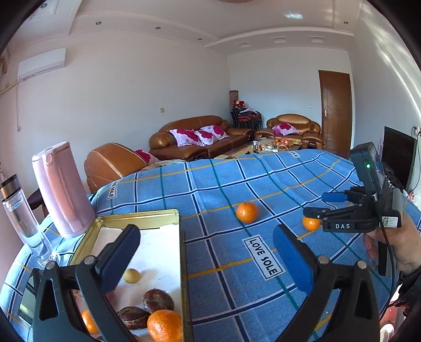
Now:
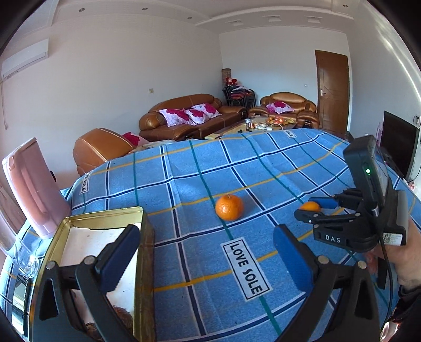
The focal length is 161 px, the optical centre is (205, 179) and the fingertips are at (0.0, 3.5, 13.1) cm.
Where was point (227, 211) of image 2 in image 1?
[246, 214]
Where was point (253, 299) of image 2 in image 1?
[271, 279]
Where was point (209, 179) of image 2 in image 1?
[227, 192]
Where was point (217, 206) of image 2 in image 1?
[237, 210]
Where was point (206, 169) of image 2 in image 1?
[225, 183]
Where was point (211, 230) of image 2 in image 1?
[233, 229]
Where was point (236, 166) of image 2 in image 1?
[250, 181]
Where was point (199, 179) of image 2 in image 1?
[219, 191]
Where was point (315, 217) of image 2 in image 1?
[324, 212]
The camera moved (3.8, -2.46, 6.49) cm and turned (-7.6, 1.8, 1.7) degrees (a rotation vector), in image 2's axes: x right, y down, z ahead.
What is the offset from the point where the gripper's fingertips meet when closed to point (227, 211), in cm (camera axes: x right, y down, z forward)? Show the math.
In image 1: (246, 214)
Lens distortion: small
With the camera's turn undone = (246, 214) rotated by (7.6, -1.8, -1.7) degrees = (241, 191)
Shift in y = 191 - 211 = -20 px
Pixels from centre = 191 - 179 = 12 px
Depth = (focal length * move down - pixels from centre * move ahead) / shift = (161 * (-2.46) - 12 * 6.49) / (-20) = (-396.06 - 77.88) / (-20) = -473.94 / (-20) = 23.7 cm
Right of the camera = (x - centre x) * depth / focal length = (227 - 205) * 23.7 / 161 = 3.2 cm
Down from the camera = (y - centre y) * depth / focal length = (211 - 179) * 23.7 / 161 = 4.7 cm
Offset = (right, down, depth) - fingertips = (3.2, 4.7, 23.7) - (0.0, 3.5, 13.1) = (3.2, 1.2, 10.6) cm
Between the fingers? no
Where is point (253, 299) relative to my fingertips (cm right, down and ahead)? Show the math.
In image 1: (271, 279)
Lens distortion: too large to triangulate
Estimated depth ≈ 14.4 cm
Right of the camera ≈ 5.7 cm
Down from the camera ≈ 14.1 cm
Offset = (right, down, depth) - fingertips = (5.7, 14.1, 14.4) - (0.0, 3.5, 13.1) = (5.7, 10.6, 1.3) cm
Between the fingers? no
